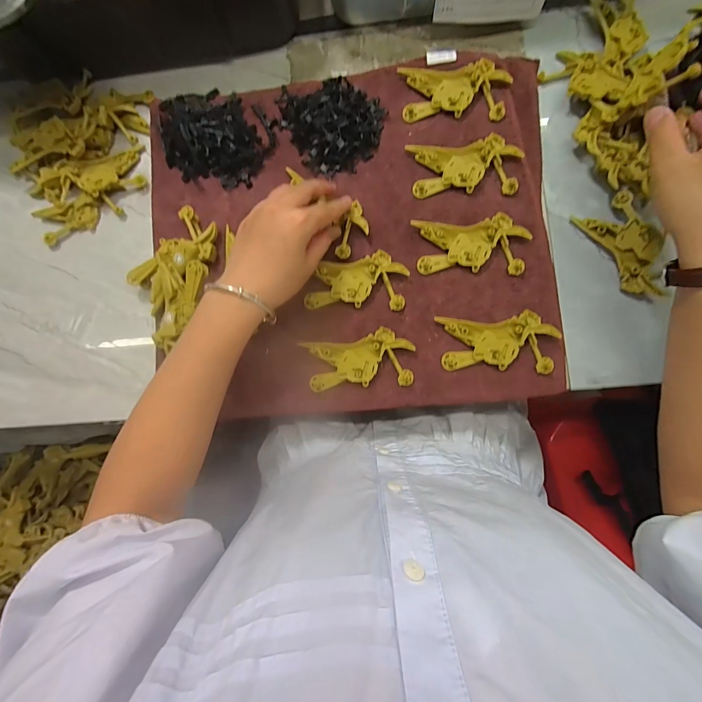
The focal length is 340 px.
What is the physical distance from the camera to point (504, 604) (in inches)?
6.70

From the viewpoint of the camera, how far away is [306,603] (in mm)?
175

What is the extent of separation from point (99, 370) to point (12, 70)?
1.112ft

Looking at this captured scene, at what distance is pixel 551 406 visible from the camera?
0.584 m

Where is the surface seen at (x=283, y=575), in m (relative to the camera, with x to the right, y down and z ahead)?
(-0.038, 0.127, 0.191)

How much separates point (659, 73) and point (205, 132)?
39.7 cm

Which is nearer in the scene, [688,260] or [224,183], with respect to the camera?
[688,260]

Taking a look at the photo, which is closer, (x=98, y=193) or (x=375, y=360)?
(x=375, y=360)

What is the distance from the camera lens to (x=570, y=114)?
0.331 metres

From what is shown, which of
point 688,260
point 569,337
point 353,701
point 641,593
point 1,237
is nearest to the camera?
point 353,701

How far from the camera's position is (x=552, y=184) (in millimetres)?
329

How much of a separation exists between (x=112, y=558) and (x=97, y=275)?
0.948 feet

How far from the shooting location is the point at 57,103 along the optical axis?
13.98 inches

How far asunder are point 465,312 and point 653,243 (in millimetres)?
172

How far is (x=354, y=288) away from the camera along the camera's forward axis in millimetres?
323

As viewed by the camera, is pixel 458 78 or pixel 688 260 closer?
pixel 688 260

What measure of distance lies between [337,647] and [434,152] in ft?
1.244

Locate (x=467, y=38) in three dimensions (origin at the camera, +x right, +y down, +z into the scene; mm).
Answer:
(118, -318, 344)

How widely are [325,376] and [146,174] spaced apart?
29.0 centimetres

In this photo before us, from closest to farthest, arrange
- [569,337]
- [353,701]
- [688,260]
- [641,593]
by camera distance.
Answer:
[353,701] < [641,593] < [688,260] < [569,337]

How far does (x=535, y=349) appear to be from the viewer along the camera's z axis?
310mm

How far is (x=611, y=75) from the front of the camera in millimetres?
311

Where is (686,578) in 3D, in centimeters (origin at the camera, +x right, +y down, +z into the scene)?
(19.3, 13.1, 19.5)
